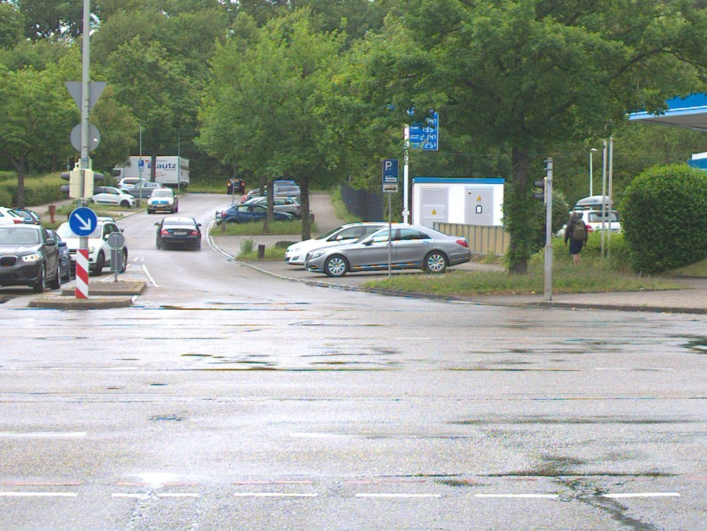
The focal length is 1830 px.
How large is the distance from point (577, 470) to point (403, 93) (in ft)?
104

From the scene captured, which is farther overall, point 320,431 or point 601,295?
point 601,295

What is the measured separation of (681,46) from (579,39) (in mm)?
3981

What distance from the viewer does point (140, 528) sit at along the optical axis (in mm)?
9537

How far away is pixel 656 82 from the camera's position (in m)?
45.2

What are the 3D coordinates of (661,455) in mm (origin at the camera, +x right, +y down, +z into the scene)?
(2234, 1371, 13237)

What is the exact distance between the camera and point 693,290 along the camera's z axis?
4182cm

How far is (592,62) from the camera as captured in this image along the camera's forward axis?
4179 cm

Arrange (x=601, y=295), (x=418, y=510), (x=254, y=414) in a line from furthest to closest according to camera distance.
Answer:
1. (x=601, y=295)
2. (x=254, y=414)
3. (x=418, y=510)

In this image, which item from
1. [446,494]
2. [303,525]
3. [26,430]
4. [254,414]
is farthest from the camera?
[254,414]

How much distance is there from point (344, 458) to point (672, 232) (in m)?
36.7

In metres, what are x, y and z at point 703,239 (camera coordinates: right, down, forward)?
(9.24, -0.68, 48.10)

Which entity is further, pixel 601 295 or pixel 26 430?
pixel 601 295

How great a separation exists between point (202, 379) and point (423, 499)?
8.58m

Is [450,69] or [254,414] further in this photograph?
[450,69]

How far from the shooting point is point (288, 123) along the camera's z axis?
68088 mm

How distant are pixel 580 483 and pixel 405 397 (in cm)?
545

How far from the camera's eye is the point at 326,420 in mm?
15147

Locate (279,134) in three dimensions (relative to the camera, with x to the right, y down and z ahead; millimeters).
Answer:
(-2917, -5085, 71769)

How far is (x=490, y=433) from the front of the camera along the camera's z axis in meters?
14.2

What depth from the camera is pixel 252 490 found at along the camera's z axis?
10985mm

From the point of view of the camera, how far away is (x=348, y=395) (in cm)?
1717

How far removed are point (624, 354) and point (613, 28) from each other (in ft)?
68.9
